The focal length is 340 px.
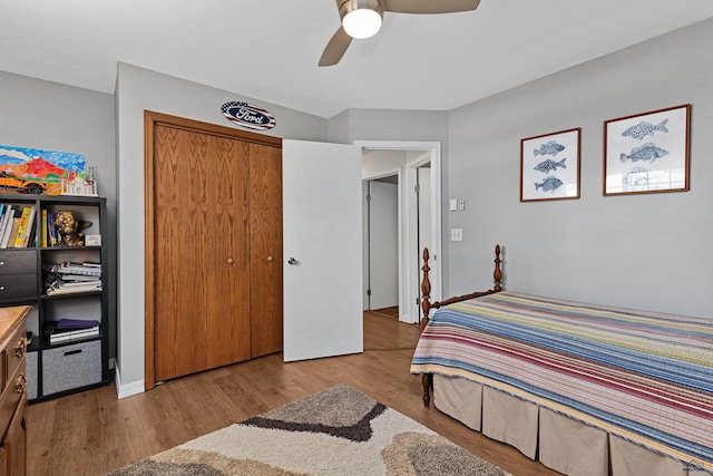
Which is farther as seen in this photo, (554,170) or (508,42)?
(554,170)

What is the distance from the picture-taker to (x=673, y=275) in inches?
84.5

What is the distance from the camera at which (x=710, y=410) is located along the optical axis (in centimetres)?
122

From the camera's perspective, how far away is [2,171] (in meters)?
2.48

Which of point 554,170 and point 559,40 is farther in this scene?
point 554,170

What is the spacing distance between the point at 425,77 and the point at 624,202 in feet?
5.66

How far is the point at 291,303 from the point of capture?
3150mm

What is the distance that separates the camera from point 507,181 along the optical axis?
9.91ft

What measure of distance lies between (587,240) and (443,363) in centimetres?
146

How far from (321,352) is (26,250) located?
236 cm

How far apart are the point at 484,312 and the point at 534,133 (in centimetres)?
167

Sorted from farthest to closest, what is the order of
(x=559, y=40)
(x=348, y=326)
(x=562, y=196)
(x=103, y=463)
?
(x=348, y=326) → (x=562, y=196) → (x=559, y=40) → (x=103, y=463)

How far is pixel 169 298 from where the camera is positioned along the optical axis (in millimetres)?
2699

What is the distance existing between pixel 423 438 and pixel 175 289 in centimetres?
213

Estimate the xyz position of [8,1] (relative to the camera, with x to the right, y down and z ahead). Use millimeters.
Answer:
(-1870, -1269, 1822)

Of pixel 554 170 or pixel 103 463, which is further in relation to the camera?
pixel 554 170

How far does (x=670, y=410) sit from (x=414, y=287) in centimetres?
316

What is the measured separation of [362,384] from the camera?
2643 mm

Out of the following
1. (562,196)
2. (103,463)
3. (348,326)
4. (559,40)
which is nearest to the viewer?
(103,463)

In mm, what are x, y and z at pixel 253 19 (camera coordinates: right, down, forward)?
(-610, -1293, 2008)

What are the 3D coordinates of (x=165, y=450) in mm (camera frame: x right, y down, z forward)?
(-1024, 1141, 1818)

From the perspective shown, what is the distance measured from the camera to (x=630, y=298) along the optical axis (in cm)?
232

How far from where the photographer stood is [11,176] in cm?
250
